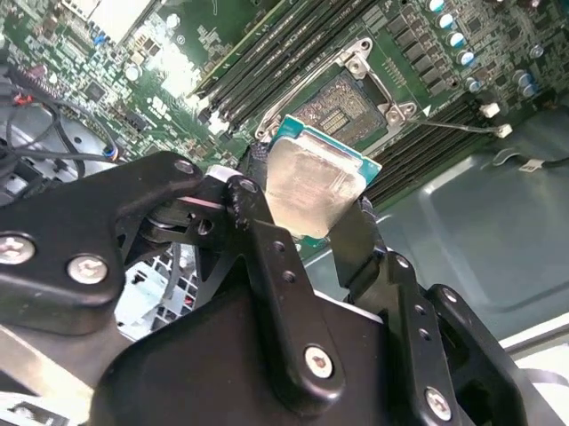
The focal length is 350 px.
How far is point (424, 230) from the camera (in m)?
0.258
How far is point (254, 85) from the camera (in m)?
0.242
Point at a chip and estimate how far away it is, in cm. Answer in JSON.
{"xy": [95, 92], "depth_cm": 25.0}
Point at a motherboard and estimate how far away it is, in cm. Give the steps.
Location: (198, 79)
Endpoints: (74, 102), (554, 102)
Size in pixels = 554 - 74 = 480 px
Physical size ≈ 34.1 cm
Distance from the camera = focal length · physical size / size in pixels = 350 · 34.1 / 480 = 24.9 cm
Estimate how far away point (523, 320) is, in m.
0.169
